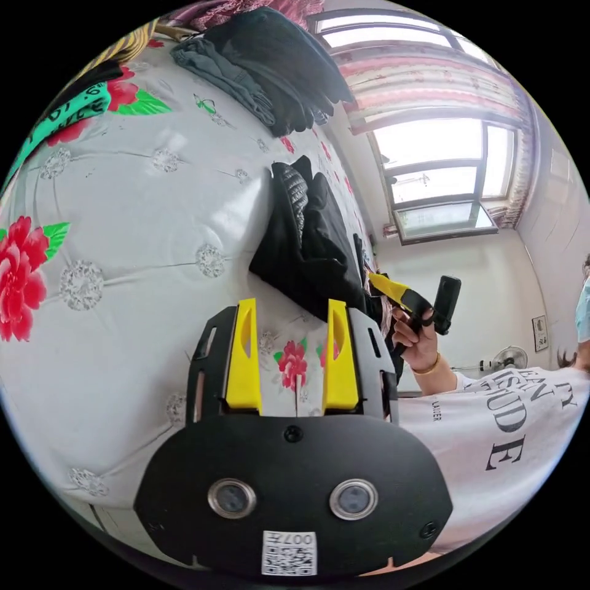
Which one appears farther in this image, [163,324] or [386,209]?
[386,209]

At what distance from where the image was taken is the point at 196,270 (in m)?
0.140

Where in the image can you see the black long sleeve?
(307, 246)

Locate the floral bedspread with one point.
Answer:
(122, 246)

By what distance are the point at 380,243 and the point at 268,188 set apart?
2579 mm

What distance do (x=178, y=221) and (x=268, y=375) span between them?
192 mm

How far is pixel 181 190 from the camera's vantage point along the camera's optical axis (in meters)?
0.125

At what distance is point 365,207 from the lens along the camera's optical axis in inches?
73.56

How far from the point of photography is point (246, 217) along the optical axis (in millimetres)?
203

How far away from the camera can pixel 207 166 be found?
5.87 inches

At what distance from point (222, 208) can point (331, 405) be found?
0.206 meters

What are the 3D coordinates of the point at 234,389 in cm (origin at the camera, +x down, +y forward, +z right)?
(3.8, 6.4, -2.6)

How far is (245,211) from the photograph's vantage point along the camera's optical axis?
20.3cm

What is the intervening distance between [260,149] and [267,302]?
28.2cm

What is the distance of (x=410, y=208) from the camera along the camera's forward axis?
75.08 inches

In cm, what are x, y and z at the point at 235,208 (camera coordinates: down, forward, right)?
(-11.1, 18.8, -7.4)

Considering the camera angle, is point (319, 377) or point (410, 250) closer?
point (319, 377)

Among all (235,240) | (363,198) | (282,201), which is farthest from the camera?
(363,198)

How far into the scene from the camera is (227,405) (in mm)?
61
